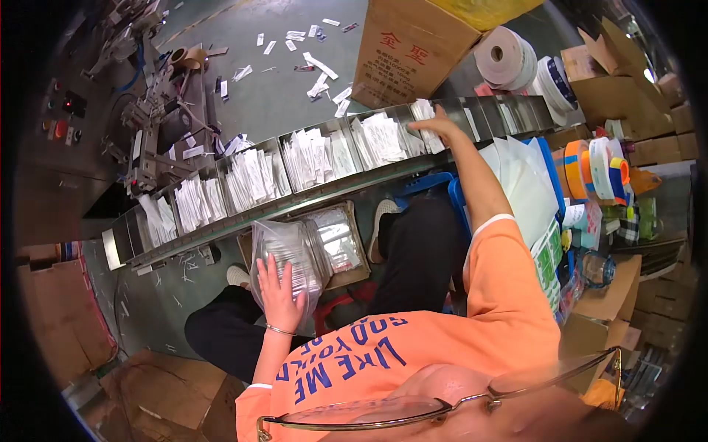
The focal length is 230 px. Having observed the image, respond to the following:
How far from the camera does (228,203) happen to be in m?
0.460

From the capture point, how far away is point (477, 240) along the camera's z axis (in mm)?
308

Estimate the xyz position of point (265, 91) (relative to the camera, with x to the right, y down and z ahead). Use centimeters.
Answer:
(-39.9, -52.1, 78.9)

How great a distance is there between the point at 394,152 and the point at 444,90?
796 mm

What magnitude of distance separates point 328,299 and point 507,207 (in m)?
0.672

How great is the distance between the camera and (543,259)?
0.466m

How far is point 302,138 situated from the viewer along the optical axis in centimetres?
43.4

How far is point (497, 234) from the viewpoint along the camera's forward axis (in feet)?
0.932

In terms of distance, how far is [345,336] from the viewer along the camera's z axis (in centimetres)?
32.6

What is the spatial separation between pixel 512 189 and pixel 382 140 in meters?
0.325

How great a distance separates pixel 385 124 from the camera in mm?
468

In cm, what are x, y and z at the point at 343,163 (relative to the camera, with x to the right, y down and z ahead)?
(-4.0, -12.4, 52.8)

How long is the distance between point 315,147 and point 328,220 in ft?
1.218

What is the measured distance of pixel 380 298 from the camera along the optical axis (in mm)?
466

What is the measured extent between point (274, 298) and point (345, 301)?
0.421 m

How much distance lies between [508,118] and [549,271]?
1.672ft

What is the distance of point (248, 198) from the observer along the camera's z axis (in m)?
0.438

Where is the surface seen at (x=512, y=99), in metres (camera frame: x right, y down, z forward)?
(0.558, -0.429, 0.613)
